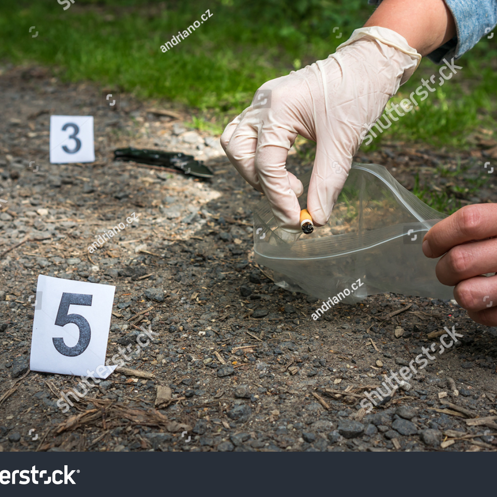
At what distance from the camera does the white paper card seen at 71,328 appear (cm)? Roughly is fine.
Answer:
56 cm.
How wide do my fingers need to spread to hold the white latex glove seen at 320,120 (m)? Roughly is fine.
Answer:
0.09 m.
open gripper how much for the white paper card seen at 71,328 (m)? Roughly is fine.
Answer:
0.06 m.
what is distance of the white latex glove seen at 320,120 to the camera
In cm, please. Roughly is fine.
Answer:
59 cm.
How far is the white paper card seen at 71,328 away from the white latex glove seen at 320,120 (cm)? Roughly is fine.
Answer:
26 cm.
